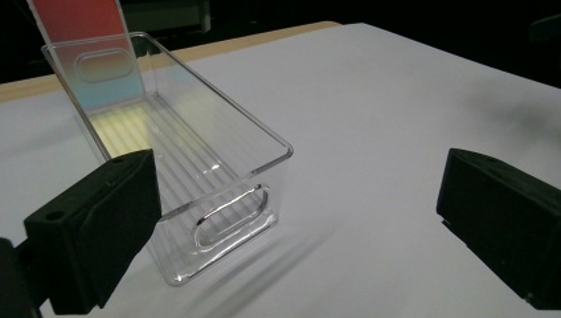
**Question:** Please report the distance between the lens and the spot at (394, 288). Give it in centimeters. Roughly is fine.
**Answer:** approx. 20 cm

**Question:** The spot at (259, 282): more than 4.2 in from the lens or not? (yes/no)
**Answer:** yes

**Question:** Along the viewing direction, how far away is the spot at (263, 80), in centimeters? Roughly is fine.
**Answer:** approx. 42 cm

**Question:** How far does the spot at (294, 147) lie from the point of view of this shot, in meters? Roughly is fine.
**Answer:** approx. 0.31 m

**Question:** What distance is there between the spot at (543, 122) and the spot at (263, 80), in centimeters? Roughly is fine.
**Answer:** approx. 40 cm

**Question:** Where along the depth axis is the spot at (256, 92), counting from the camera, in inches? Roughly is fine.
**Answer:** approx. 15 in

